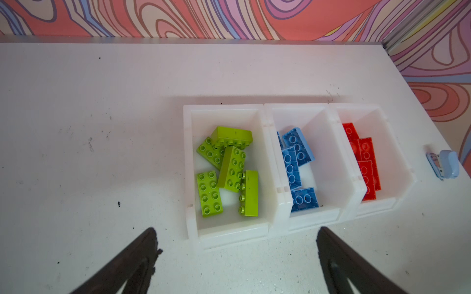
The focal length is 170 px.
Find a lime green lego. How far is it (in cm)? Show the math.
Location: (208, 190)
Endpoints: (199, 195), (219, 191)
Size in the image = √((219 - 199)² + (195 - 191)²) = 20 px
Actual size ≈ 3.1 cm
Depth = focal length · actual size / size in the image = 170 · 3.1 / 20 = 26.4 cm
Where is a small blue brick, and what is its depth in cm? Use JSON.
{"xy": [293, 138], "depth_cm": 31.4}
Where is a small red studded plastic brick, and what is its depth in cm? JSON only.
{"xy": [365, 164], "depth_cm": 29.7}
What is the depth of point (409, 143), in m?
0.410
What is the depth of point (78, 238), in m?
0.218
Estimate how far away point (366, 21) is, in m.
0.500
